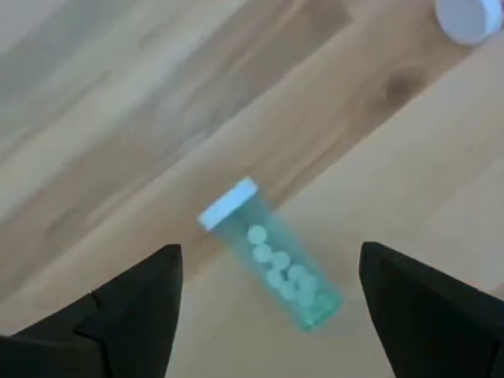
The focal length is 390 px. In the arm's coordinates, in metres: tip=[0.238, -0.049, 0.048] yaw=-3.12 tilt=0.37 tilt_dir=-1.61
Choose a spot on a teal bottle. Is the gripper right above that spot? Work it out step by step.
Teal bottle: at (271, 257)
Where the gripper would land: (256, 240)
Gap right in the image ≈ 0.006 m
Gap up in the image ≈ -0.008 m
Image right, in the arm's axes = (cos(yaw), sin(yaw)) = (cos(-3.12), sin(-3.12)) = (-1.000, -0.022)
Image up, in the arm's axes = (-sin(yaw), cos(yaw)) = (0.022, -1.000)
Move = gap right * image right + gap up * image up = 0.006 * (-1.000, -0.022) + (-0.008) * (0.022, -1.000) = (-0.006, 0.008) m
New position = tip + move = (0.238, -0.049) + (-0.006, 0.008) = (0.232, -0.041) m
Length of the move = sqrt((-0.006)^2 + 0.008^2) = 0.010 m
Lined up (within 0.02 m)? 0.010 < 0.02, so yes
